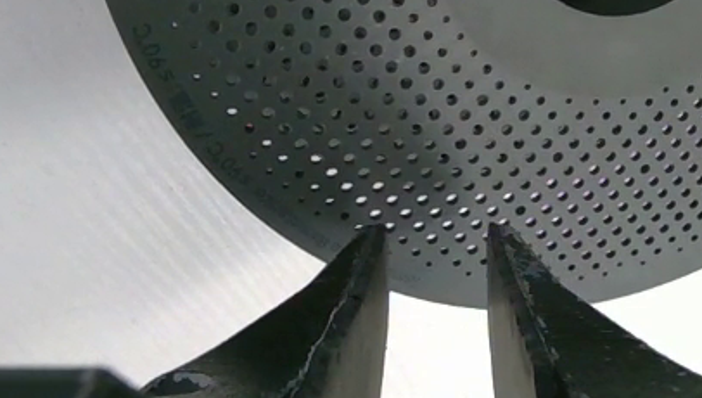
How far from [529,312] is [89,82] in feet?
0.502

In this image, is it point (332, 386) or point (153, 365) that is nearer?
point (332, 386)

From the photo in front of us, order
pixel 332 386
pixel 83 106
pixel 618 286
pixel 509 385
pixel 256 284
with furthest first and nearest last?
pixel 256 284 → pixel 83 106 → pixel 618 286 → pixel 509 385 → pixel 332 386

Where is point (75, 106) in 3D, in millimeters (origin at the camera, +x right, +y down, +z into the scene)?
(-73, -25, 206)

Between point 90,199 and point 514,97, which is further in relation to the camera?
point 90,199

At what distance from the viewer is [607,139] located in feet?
0.540

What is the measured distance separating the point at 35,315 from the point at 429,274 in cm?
12.5

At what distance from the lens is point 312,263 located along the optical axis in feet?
0.789

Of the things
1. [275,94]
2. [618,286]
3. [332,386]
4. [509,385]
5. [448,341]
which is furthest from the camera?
[448,341]

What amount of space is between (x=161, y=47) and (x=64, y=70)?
0.071 meters

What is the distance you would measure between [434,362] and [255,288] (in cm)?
7.6

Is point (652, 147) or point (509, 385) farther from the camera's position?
point (652, 147)

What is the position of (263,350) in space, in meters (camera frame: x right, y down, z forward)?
(-0.009, 0.017, 0.083)

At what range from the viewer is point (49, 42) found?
199 mm

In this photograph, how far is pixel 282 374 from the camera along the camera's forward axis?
0.075 m

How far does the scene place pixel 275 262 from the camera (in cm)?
23.8

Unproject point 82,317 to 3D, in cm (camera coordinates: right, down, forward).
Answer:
(-7.9, 3.6, 23.4)

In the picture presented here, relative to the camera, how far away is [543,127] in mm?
161

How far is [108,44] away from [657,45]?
5.53 inches

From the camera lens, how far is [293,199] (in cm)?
16.2

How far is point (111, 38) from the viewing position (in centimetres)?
20.0

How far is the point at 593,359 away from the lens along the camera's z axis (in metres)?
0.076
